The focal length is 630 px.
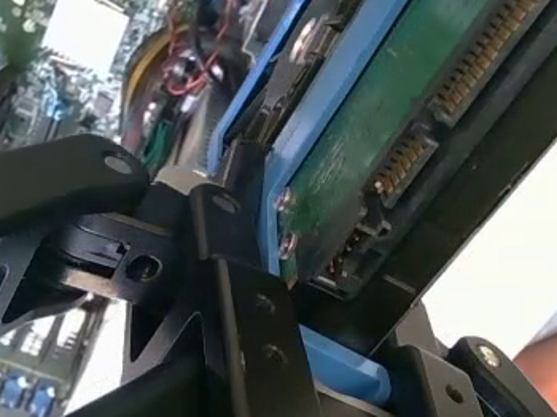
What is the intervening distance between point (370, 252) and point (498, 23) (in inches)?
1.59

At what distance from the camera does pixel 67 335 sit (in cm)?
45.9

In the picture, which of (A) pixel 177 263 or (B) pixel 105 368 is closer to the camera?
(A) pixel 177 263

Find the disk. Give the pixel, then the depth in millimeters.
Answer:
[427, 78], 99 millimeters

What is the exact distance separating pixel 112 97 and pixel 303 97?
1.057 feet

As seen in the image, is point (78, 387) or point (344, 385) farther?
point (78, 387)

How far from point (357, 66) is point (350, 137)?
1.4cm

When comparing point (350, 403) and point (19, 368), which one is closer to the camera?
point (350, 403)

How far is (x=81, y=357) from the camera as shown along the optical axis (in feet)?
1.444

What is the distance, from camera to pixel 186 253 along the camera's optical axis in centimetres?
10.6

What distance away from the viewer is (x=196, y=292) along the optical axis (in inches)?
3.77

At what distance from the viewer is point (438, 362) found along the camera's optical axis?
0.346 ft

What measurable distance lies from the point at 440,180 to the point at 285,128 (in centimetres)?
5.3

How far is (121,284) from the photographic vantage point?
110 millimetres

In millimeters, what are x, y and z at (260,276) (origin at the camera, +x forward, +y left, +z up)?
(97, 3, -10)

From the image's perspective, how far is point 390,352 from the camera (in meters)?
0.111

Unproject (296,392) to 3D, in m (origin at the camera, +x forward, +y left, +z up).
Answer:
(0.079, -0.002, -0.023)

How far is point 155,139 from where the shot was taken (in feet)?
1.392
